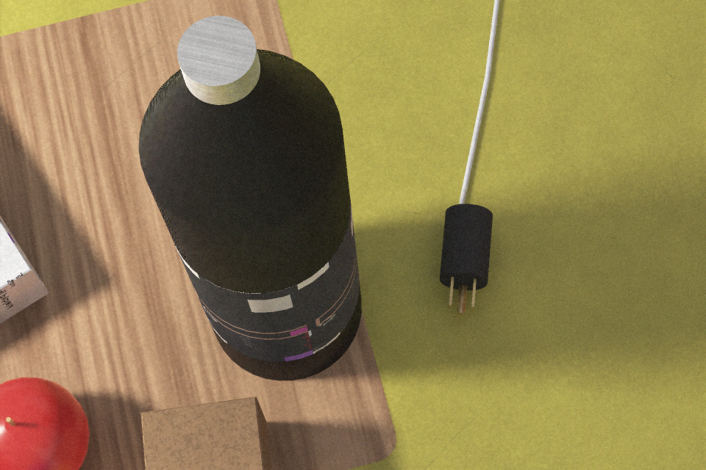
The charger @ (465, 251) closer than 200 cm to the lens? Yes.
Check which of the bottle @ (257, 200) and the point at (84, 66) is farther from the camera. The point at (84, 66).
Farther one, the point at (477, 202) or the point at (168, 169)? The point at (477, 202).
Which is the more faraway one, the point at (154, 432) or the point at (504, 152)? The point at (504, 152).
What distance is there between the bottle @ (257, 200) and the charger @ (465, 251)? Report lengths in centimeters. 24.3 cm.
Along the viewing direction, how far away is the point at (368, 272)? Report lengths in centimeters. 82.9 cm.
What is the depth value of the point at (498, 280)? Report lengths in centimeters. 82.4 cm.
